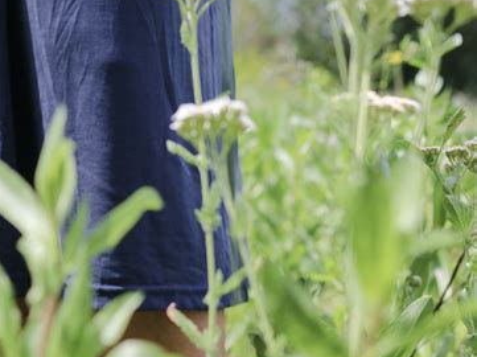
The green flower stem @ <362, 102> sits 121.4 cm from the camera.
